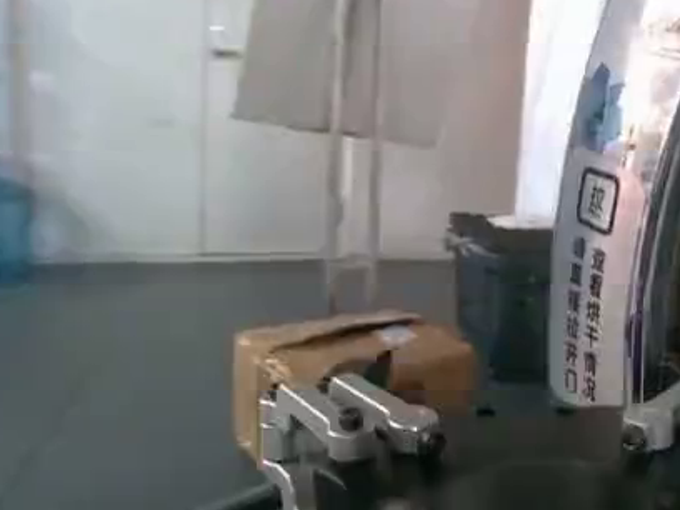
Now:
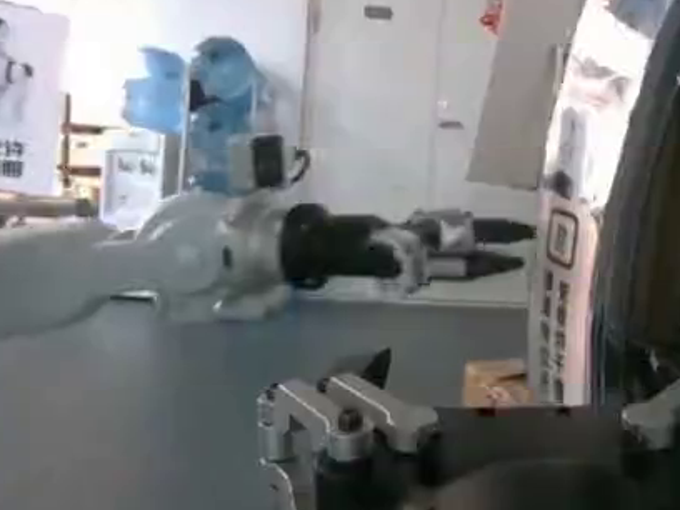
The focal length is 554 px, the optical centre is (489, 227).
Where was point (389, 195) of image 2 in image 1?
[148, 132]
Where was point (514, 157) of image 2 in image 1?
[290, 92]
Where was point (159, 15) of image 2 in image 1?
out of view
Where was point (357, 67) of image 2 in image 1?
out of view
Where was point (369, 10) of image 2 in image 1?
out of view
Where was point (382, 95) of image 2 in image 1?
[132, 10]
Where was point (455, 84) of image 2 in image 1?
[230, 4]
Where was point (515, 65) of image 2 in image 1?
out of view
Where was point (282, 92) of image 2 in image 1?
out of view
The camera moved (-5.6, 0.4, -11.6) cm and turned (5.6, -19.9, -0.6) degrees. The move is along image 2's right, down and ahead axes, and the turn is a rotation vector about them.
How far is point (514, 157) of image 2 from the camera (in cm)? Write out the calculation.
In image 1: (290, 92)
Lens distortion: small
Without the rotation = (290, 92) rotated by (-5.6, 19.9, 0.6) degrees = (493, 154)
Disparity in x = 493 - 514 = -21 px
Pixels from centre = 493 - 489 = 4 px
Depth = (focal length * move right - pixels from centre * move ahead) / disparity = (554 * (-5.6) - 4 * (-11.6)) / (-21) = (-3102.4 - (-46.4)) / (-21) = -3056 / (-21) = 145.5 cm
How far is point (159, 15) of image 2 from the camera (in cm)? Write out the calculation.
In image 1: out of view, so can't triangulate
Depth by eye: about 282.8 cm
